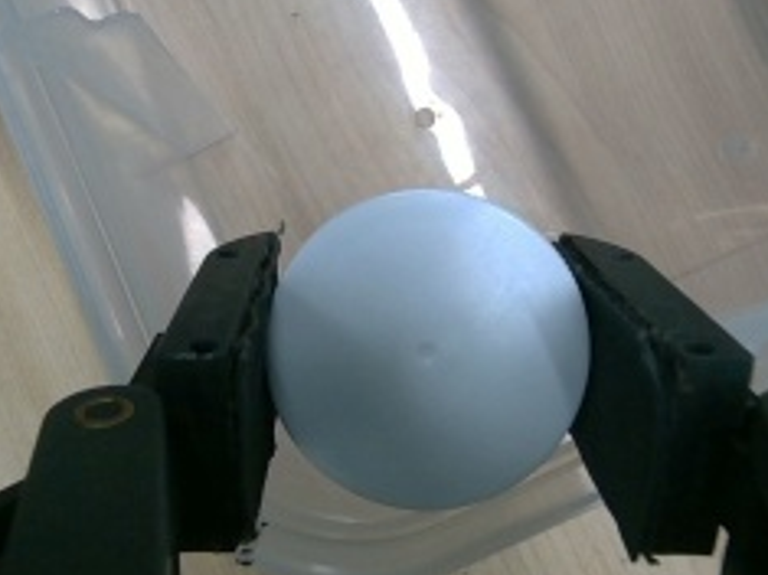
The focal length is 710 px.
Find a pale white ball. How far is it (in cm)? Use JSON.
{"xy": [429, 315], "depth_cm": 8.3}
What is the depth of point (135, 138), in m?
0.21
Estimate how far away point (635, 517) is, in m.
0.08
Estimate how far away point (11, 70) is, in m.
0.11
